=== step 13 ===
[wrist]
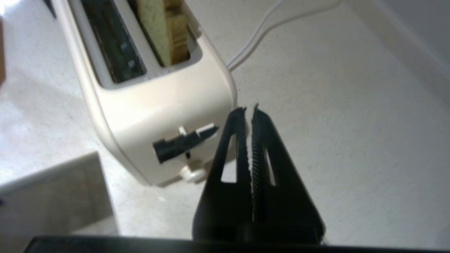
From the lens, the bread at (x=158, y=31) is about 0.201 metres away.
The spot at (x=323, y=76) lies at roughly 0.443 metres from the camera.
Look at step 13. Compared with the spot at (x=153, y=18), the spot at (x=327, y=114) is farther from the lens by 0.205 metres.
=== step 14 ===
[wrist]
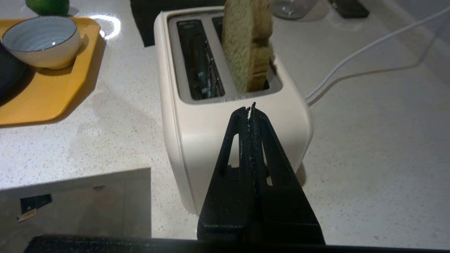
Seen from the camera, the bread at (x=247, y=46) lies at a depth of 0.190 metres.
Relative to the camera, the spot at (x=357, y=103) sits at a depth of 0.436 metres.
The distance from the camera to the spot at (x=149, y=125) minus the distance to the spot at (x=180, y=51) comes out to 0.137 metres.
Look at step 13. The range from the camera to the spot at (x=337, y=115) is 0.406 metres.
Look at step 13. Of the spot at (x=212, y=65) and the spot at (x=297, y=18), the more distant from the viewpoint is the spot at (x=297, y=18).
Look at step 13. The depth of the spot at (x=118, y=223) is 0.270 metres.
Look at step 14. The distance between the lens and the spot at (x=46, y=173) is 0.312 metres.
